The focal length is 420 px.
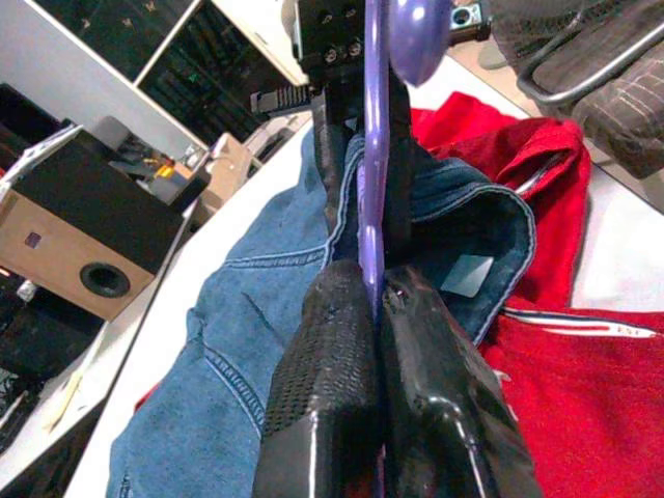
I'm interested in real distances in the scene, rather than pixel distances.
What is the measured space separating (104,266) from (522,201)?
1.049 m

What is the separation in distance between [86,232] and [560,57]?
1115mm

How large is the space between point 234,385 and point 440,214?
14.7 centimetres

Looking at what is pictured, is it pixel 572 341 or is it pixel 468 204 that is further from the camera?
pixel 468 204

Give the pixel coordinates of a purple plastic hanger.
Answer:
(376, 155)

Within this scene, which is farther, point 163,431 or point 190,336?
point 190,336

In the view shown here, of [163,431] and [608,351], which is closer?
[608,351]

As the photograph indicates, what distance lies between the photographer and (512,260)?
7.56 inches

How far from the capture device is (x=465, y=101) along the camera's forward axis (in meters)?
0.371

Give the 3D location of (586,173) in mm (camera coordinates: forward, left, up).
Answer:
(214, -129, 41)

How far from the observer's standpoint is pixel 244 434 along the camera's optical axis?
220 mm

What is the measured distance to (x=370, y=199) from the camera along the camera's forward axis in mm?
88

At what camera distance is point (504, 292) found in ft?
0.603

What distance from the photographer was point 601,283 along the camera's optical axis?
0.615ft

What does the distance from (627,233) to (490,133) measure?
0.104 m

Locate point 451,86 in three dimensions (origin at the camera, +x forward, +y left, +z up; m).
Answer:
(0.430, -0.120, 0.172)

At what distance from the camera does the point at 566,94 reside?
80.7 cm

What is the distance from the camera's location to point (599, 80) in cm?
77.3
